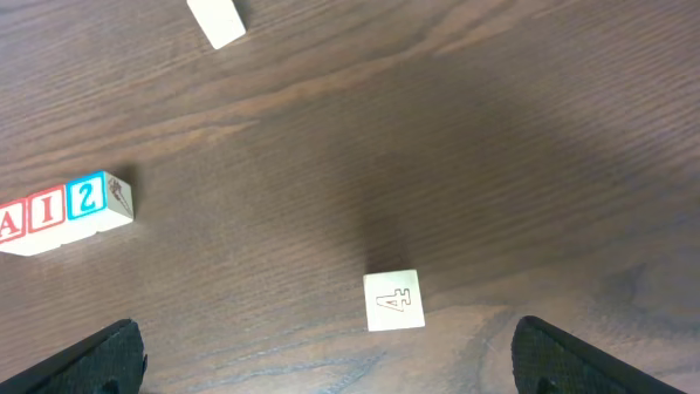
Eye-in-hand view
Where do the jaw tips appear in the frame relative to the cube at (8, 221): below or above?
Below

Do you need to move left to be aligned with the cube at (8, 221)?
Yes

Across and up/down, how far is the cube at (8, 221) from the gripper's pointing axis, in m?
left: 0.218 and down: 0.044

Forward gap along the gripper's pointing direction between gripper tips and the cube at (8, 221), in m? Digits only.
0.160

